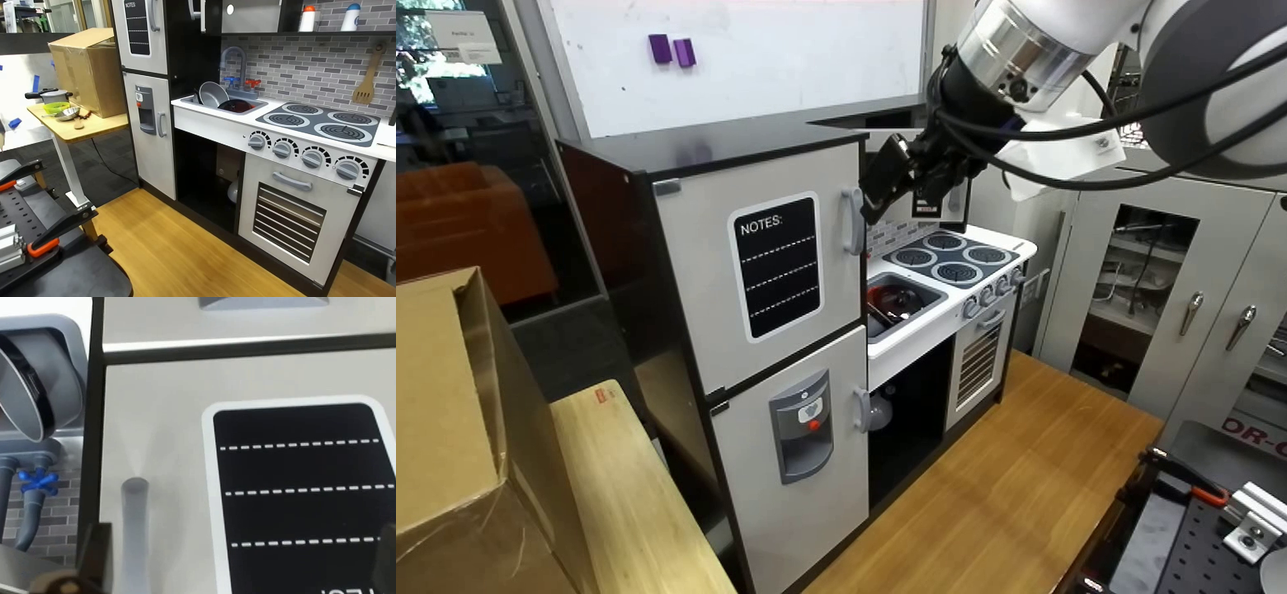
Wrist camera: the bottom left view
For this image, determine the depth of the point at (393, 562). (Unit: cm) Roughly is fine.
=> 15 centimetres.
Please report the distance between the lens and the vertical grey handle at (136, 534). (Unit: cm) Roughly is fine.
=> 28 centimetres.
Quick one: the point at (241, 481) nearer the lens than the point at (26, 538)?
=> Yes.
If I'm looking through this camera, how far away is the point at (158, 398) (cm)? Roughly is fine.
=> 37 centimetres.
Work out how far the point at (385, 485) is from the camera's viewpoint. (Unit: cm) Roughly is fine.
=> 33 centimetres.
